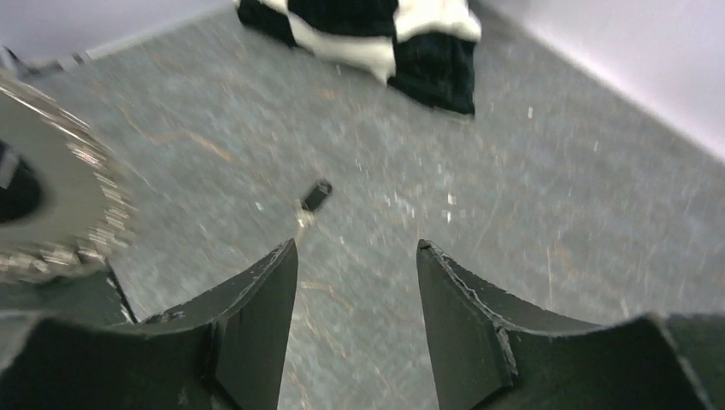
Measured from the camera, point column 207, row 54 is 22.0 in away.
Looking through the camera, point column 572, row 288 is about 15.6 in away.
Looking at point column 560, row 225 and point column 264, row 102, the camera sits closer to point column 560, row 225.
The range from the camera to point column 403, row 205 is 17.2 in.
Straight-line distance, point column 403, row 205 to point column 264, row 102: 9.7 in.
Point column 459, row 69 and point column 560, row 225 are 9.8 in apart.
